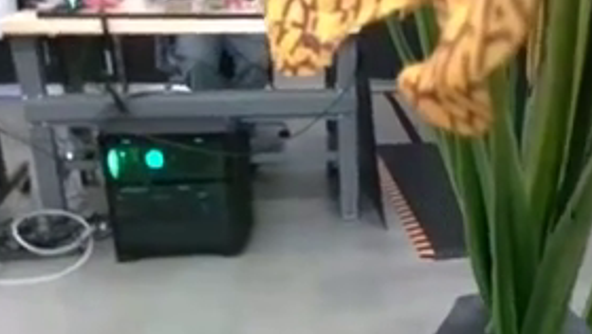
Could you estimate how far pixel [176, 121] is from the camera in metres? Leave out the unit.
2.78
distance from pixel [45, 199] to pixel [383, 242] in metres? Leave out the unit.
1.42
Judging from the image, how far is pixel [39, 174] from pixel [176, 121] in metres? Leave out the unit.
0.70
